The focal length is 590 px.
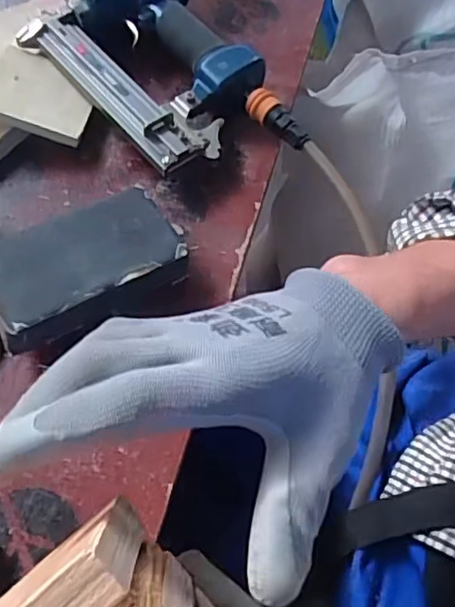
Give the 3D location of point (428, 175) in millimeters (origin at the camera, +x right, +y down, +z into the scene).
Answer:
(196, -125, 579)

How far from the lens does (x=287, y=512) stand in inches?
8.82

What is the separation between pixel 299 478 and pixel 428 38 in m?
0.66

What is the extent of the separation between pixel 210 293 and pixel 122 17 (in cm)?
28.3

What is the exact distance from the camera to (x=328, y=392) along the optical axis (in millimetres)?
244

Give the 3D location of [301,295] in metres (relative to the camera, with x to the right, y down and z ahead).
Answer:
(0.034, -0.004, 0.274)

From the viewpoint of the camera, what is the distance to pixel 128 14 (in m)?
0.53

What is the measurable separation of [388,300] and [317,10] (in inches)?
17.63

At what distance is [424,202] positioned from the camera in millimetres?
368

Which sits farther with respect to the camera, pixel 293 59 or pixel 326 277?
pixel 293 59

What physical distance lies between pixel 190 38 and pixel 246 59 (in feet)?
0.23

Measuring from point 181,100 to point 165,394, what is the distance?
34.8 cm

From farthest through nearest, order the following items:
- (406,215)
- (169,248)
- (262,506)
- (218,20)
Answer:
(218,20) → (169,248) → (406,215) → (262,506)

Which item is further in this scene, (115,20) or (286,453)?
(115,20)

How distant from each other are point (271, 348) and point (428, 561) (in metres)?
0.25

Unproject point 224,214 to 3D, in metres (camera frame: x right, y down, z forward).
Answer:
(-0.003, -0.073, 0.485)

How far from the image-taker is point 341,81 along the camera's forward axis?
53.9 cm

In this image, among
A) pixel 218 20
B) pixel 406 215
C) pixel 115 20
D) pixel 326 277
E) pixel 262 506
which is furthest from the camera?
pixel 218 20

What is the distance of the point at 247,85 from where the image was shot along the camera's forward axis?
20.10 inches

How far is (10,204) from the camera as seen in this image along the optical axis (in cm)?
48.2

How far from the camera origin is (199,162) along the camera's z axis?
0.49 m

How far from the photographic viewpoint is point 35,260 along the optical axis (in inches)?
15.71

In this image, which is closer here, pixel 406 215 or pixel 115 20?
pixel 406 215
